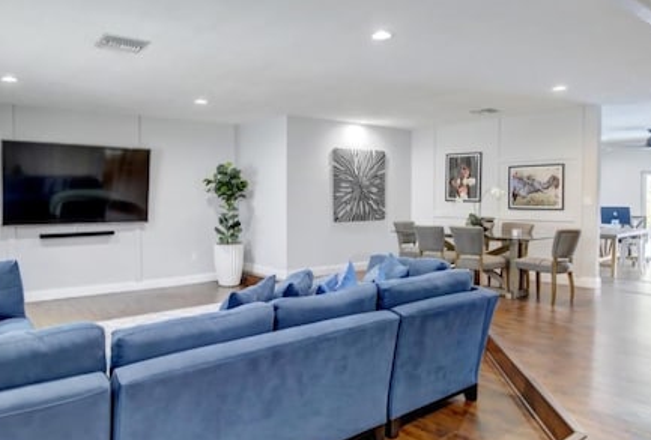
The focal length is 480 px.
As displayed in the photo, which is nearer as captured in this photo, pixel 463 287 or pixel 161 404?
pixel 161 404

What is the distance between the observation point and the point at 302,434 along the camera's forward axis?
2.31 m

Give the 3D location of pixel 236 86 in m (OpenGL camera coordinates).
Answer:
(-0.96, 1.44, -5.07)

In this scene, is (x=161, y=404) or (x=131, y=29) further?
(x=131, y=29)

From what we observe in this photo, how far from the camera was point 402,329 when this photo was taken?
8.77 ft

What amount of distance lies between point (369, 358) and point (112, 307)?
4295 mm

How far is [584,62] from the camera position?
445 cm

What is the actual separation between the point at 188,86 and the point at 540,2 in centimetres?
340

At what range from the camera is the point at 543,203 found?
23.9 ft

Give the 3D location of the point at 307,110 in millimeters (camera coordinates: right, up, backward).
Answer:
(-263, 1525, -6630)

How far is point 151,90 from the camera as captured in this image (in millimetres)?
5131

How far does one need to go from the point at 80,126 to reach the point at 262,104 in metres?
2.50

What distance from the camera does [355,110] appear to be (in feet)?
22.1

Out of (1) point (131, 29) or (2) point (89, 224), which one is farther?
(2) point (89, 224)

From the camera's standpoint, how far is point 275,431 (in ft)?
7.21

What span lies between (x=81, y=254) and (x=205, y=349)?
517cm

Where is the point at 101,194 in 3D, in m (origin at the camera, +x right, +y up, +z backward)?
(-3.08, 0.35, -6.37)

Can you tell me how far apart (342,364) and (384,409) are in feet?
1.60

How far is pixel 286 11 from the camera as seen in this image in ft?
9.87

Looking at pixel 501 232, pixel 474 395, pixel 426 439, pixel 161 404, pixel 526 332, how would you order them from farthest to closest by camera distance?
pixel 501 232, pixel 526 332, pixel 474 395, pixel 426 439, pixel 161 404

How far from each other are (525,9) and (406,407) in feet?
8.37

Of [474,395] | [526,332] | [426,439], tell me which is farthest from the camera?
[526,332]

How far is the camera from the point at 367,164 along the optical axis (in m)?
8.15
